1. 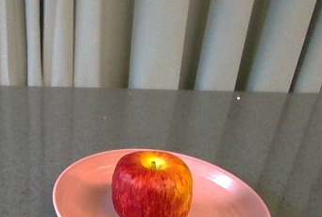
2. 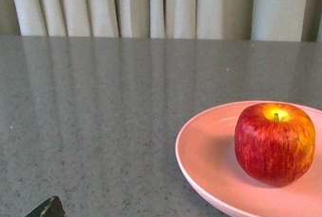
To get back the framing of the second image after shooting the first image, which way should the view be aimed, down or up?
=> Down.
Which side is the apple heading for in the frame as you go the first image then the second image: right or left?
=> Right.
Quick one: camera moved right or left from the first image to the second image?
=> Left.
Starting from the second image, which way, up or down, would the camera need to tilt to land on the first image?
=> Up.
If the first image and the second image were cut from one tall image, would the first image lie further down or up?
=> Up.
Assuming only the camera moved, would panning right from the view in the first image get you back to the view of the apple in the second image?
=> No.
